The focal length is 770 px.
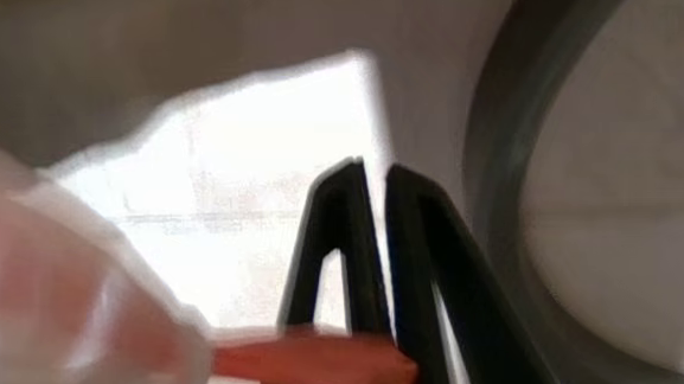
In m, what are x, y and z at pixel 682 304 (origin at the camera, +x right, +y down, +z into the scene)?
(0.109, 0.036, 0.247)

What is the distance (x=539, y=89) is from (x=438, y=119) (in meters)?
0.029

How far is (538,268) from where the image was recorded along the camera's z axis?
0.237 meters

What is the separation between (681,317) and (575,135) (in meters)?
0.092

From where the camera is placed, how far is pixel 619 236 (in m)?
0.226

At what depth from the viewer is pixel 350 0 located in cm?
18.0

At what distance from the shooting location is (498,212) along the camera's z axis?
21.7cm

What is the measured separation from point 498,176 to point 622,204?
3.9 cm

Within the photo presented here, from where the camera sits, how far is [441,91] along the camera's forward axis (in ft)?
0.650

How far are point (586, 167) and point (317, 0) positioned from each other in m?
0.086

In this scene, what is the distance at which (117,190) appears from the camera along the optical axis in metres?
0.232

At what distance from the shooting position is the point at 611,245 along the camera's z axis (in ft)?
0.751

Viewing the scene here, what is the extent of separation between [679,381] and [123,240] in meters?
0.202

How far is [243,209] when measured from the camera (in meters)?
0.236

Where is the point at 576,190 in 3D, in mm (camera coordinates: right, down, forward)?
(65, 0, 213)

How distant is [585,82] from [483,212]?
0.157ft

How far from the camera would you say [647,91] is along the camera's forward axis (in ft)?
0.621

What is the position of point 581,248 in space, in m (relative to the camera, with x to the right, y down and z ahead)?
(0.072, 0.017, 0.230)
